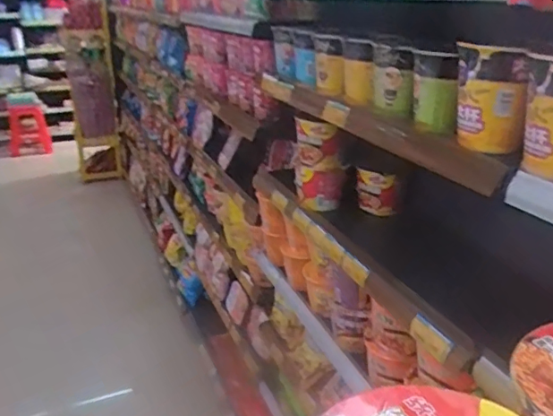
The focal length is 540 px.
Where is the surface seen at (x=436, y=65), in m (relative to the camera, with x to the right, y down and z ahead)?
(0.231, -0.207, 0.779)

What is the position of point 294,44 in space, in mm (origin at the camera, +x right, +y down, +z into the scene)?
(40, -359, 1183)

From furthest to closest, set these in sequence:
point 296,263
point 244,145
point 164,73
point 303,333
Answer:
point 164,73 > point 244,145 > point 303,333 > point 296,263

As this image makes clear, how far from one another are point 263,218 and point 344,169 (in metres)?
0.359

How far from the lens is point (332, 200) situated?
123.8 centimetres

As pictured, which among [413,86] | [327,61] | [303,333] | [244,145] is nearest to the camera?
[413,86]

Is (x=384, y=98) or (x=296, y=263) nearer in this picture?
(x=384, y=98)

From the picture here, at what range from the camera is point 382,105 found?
88.0 cm

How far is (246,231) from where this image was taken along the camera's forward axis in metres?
1.717

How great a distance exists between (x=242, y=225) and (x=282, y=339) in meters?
0.396

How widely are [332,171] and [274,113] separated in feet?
1.126

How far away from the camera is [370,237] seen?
1.248 metres

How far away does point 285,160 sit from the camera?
173.8 centimetres

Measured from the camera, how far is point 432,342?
0.813 metres

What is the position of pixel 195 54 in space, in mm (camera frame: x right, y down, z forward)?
(-307, -582, 2039)

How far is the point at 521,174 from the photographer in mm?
636

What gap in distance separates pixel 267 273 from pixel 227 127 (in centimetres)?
69.2

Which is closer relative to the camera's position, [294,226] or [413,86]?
[413,86]

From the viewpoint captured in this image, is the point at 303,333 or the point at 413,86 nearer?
the point at 413,86

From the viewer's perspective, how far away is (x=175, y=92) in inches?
100.19

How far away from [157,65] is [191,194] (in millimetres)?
715

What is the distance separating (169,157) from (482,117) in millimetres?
2297

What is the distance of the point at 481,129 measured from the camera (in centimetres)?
70.8
